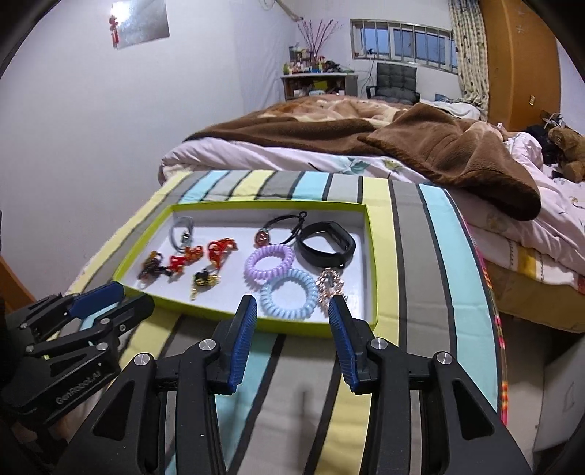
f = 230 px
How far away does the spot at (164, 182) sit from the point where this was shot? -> 70.4 centimeters
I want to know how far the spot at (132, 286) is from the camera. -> 22.7 centimeters
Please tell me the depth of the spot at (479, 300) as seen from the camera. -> 16.4 centimeters
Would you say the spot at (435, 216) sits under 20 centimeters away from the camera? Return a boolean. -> false
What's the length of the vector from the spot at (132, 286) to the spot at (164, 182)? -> 61.3 centimeters
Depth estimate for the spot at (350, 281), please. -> 21.2 centimeters
